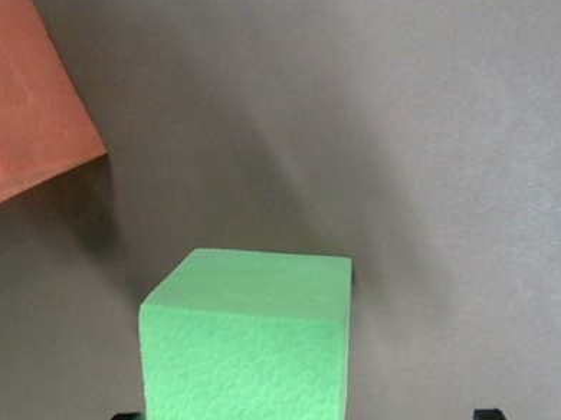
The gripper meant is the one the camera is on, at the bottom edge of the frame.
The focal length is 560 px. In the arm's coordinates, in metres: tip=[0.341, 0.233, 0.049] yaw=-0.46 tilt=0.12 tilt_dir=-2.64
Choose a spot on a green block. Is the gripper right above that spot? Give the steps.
Green block: pixel (251, 371)
Spot straight below the gripper: (310, 417)
Offset right in the picture ≈ -0.016 m
Offset up in the picture ≈ 0.018 m
Picture right, in the arm's axes = (cos(yaw), sin(yaw)) = (cos(-0.46), sin(-0.46)) = (0.896, -0.444)
Picture up, in the arm's axes = (-sin(yaw), cos(yaw)) = (0.444, 0.896)
Move = offset right × picture right + offset up × picture up = -0.016 × (0.896, -0.444) + 0.018 × (0.444, 0.896) = (-0.006, 0.023) m
New position = tip + move = (0.341, 0.233) + (-0.006, 0.023) = (0.335, 0.256) m
Length of the move = √((-0.006)² + 0.023²) = 0.024 m
Lined up (within 0.02 m)? 0.024 ≥ 0.02, so no
